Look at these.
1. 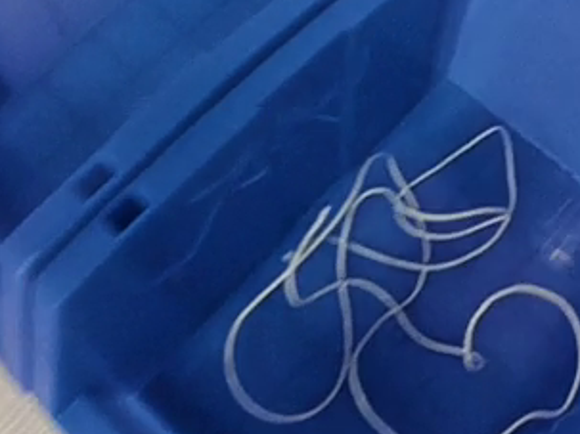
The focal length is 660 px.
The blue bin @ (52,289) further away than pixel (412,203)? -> nope
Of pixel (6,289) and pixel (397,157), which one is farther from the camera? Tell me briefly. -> The farther one is pixel (397,157).
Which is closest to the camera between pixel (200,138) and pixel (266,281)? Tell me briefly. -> Going with pixel (200,138).
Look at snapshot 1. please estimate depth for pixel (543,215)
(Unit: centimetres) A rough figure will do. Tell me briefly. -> Estimated at 28 centimeters.
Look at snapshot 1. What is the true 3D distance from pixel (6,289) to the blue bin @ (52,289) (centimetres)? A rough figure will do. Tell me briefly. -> I get 2 centimeters.
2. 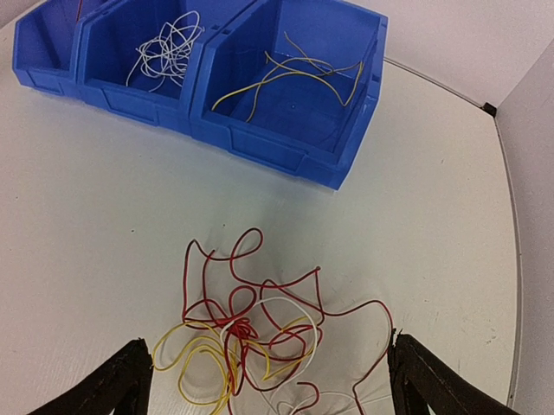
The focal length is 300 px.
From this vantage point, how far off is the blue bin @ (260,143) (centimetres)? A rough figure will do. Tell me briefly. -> That's 26 centimeters.
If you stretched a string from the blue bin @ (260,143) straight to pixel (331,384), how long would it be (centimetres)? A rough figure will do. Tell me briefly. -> Estimated: 22 centimeters.
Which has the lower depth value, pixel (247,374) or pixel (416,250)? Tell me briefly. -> Pixel (247,374) sits closer.
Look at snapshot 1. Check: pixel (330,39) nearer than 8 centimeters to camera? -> nope
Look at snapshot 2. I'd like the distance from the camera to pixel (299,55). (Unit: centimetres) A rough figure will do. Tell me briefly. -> Pixel (299,55) sits about 40 centimeters away.
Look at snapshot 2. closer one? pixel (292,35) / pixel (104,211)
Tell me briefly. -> Pixel (104,211).
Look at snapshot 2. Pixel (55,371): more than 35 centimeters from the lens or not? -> nope
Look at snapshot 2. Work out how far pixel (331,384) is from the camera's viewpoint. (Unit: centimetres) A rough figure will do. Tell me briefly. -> 22 centimeters or so.
